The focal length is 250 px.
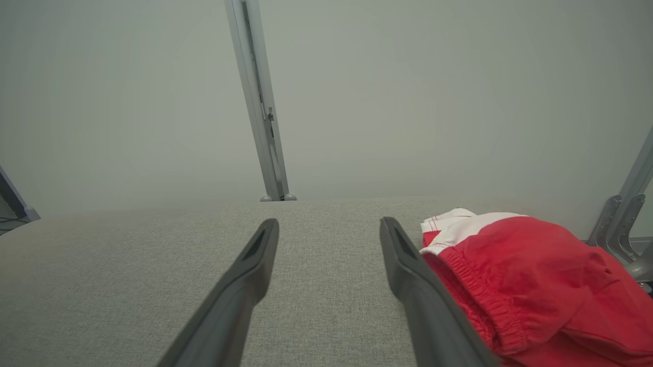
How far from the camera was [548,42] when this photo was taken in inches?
21.07

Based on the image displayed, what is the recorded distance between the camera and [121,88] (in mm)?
685

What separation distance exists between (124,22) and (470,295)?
0.917m

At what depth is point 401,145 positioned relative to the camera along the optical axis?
0.689 meters

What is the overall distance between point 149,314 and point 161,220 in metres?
0.244

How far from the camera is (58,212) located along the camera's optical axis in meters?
0.927

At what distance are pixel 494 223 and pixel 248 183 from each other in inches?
27.08

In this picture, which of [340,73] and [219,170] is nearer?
[340,73]

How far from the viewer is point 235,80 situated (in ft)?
2.131

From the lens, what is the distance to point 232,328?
2.46 inches

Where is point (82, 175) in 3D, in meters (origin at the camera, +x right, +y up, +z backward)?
(-0.832, 0.096, -0.840)

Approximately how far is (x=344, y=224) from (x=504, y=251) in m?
0.215

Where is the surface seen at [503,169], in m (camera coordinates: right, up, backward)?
(0.494, 0.093, -0.687)

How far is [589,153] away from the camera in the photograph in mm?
632

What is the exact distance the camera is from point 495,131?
64.1cm

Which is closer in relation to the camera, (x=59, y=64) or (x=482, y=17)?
(x=482, y=17)

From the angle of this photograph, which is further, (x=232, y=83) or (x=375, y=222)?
(x=232, y=83)

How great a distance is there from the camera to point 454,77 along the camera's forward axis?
1.954ft

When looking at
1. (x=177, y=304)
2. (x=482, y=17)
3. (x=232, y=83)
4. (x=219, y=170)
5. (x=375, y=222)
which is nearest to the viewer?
(x=177, y=304)

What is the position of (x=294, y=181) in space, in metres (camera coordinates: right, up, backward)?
(-0.095, 0.069, -0.787)

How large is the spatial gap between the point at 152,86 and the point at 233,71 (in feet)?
0.789

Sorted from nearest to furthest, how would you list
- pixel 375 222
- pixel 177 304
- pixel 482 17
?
pixel 177 304, pixel 375 222, pixel 482 17

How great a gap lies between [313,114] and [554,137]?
630mm
